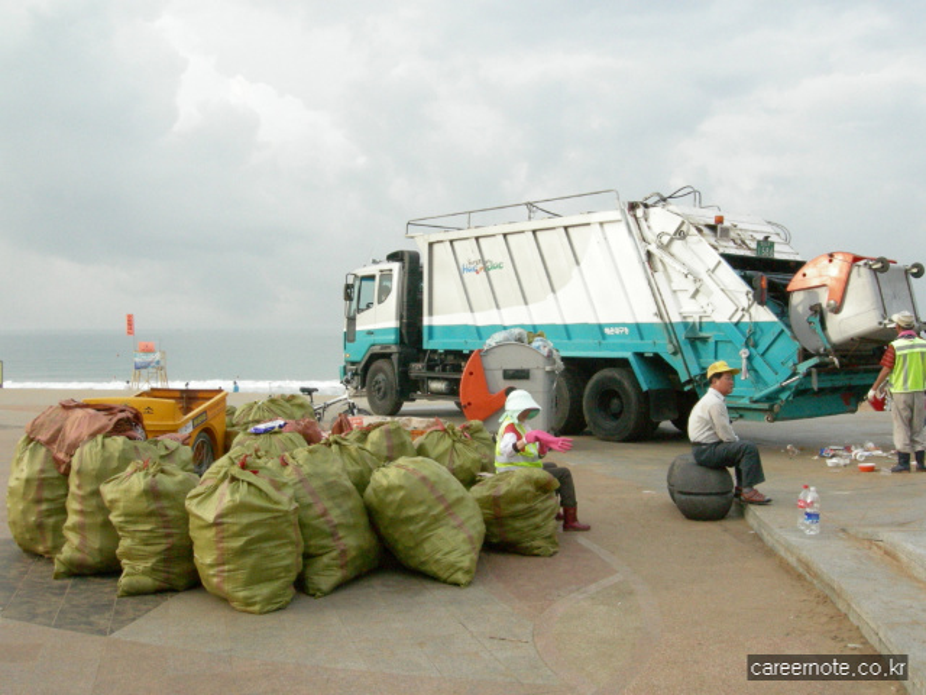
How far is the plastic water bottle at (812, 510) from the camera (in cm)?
584.8
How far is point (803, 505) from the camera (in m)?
5.97
